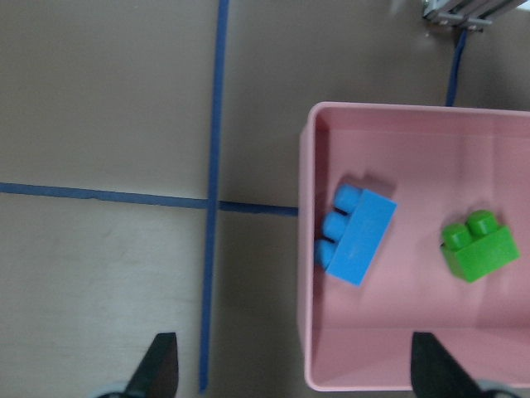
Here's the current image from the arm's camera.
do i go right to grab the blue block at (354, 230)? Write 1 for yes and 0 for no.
1

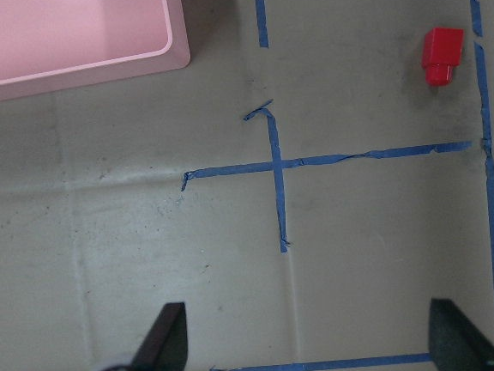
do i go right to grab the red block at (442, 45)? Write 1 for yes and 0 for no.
1

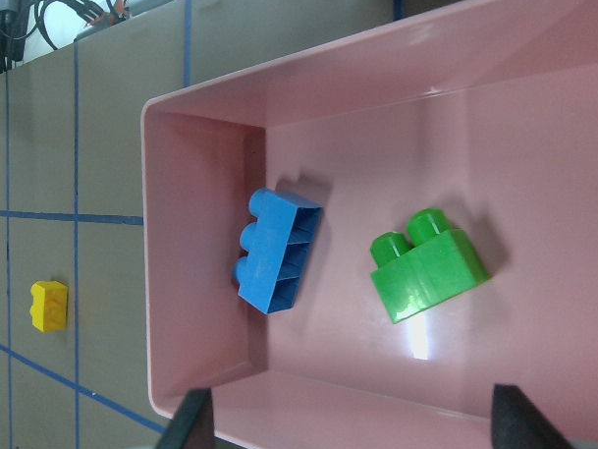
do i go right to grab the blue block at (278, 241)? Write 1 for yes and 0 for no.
0

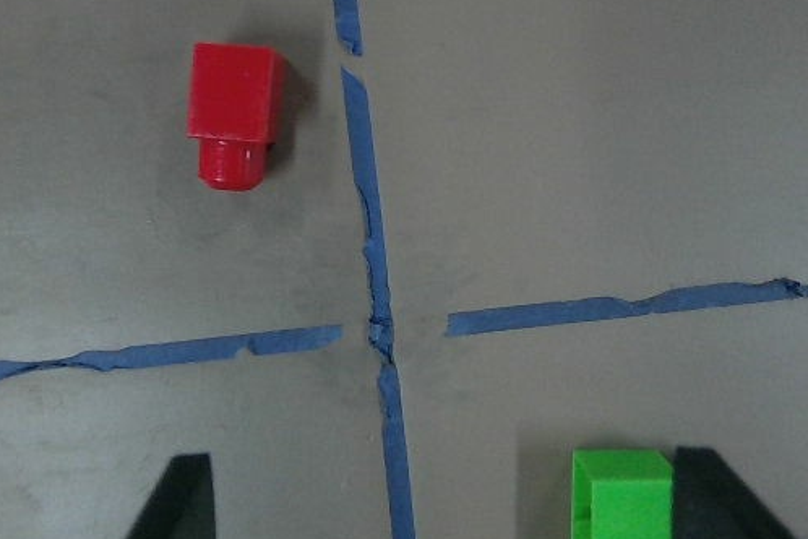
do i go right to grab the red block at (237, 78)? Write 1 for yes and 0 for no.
0

